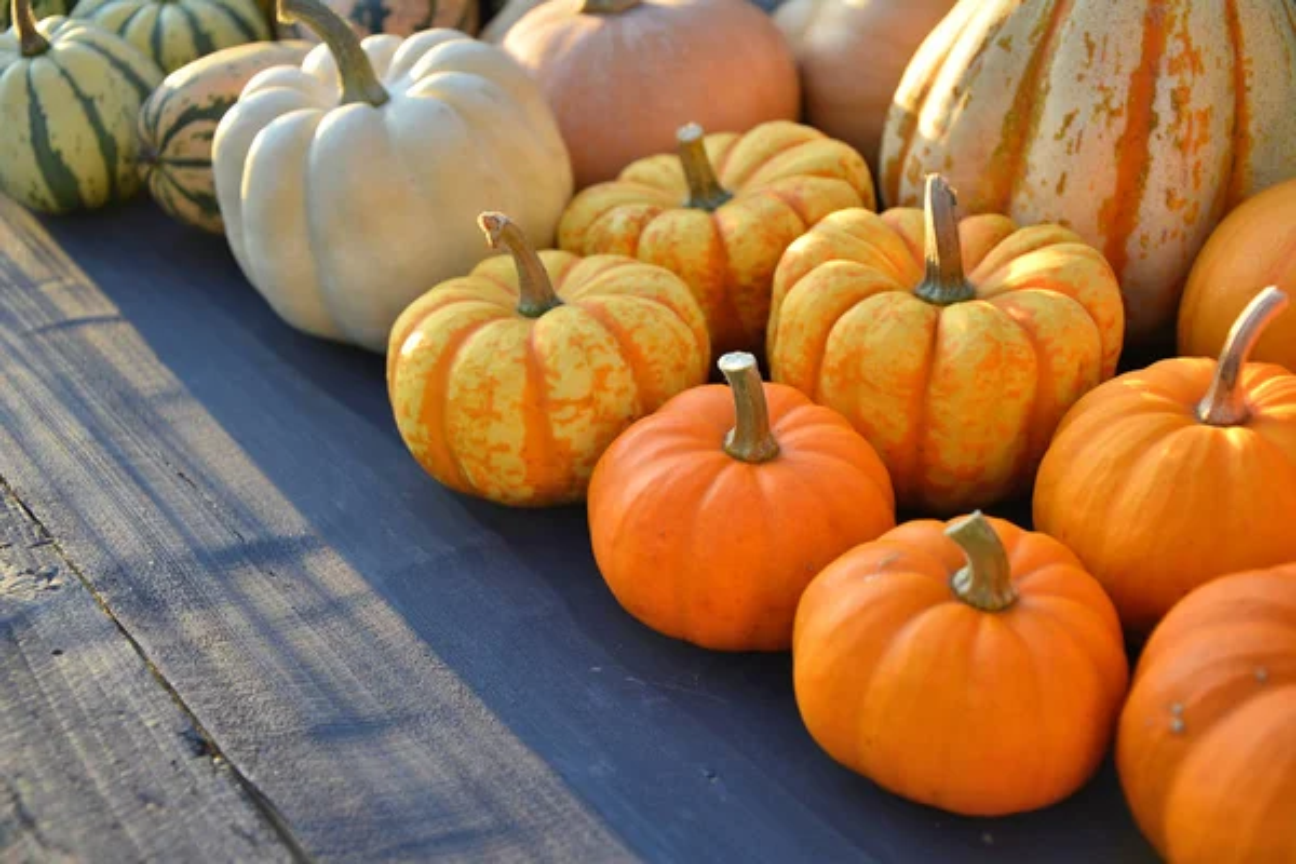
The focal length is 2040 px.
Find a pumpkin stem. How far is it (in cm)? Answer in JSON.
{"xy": [1236, 357], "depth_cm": 53.2}
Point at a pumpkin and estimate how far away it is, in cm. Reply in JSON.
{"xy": [947, 340], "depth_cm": 58.8}
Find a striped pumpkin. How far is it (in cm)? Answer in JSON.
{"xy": [197, 126], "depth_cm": 78.9}
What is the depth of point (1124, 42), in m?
0.631
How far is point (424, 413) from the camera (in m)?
0.620
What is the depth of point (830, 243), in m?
0.630
